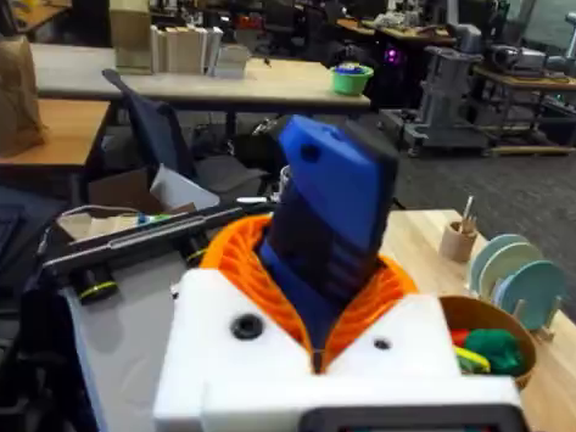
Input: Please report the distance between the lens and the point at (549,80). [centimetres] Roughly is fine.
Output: 402 centimetres
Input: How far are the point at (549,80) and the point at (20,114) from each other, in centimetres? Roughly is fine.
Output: 432 centimetres
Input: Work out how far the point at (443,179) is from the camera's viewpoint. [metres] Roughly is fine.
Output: 3.55 metres
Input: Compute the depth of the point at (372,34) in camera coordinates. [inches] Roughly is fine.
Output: 183 inches
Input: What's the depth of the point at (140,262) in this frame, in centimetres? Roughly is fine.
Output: 27 centimetres
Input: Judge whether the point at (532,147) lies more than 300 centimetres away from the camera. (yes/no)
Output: yes
